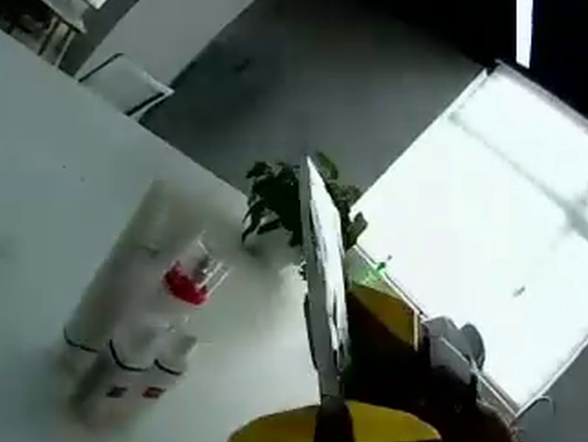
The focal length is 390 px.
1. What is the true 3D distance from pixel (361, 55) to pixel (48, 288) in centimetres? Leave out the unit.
309
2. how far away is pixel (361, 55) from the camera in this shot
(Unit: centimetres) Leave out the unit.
296
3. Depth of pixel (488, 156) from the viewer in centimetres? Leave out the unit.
240
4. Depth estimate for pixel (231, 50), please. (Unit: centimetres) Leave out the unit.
349
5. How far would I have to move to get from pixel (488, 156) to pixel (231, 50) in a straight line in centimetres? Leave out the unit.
254
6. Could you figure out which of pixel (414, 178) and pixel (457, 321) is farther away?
pixel (414, 178)
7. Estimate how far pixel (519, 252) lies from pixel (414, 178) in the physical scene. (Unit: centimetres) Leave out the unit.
88
